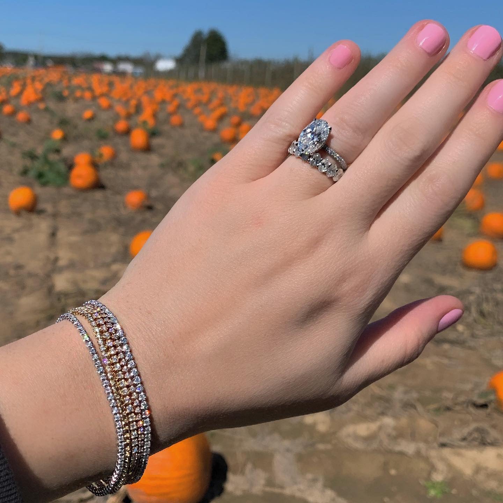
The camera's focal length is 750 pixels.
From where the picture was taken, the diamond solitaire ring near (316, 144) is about 9.0 in away.
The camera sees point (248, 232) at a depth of 9.1 in.
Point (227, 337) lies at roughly 8.8 in from the camera.
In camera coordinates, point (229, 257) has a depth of 9.1 in.
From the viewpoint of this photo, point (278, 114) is 9.5 in away.
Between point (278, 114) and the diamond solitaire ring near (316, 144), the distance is 0.8 in.
